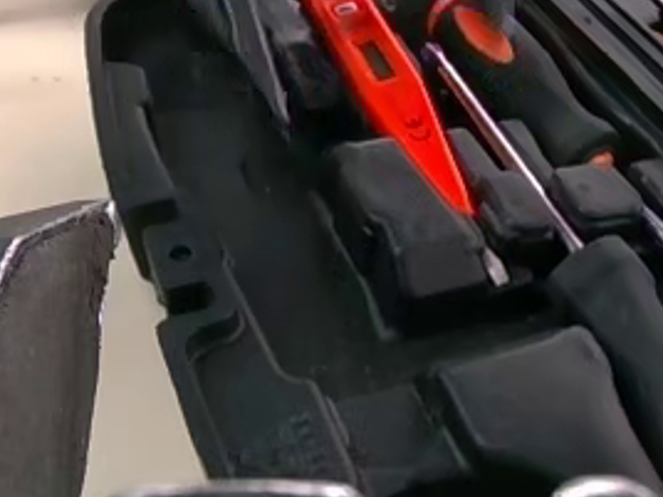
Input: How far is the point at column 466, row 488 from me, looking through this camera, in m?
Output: approx. 0.183 meters
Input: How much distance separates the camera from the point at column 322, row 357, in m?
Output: approx. 0.216 meters
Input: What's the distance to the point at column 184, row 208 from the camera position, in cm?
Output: approx. 22.2 centimeters
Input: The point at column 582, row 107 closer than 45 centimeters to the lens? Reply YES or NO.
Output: YES
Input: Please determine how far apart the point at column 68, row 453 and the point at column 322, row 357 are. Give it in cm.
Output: approx. 13.3 centimeters
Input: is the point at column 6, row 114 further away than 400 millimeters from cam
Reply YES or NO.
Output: NO
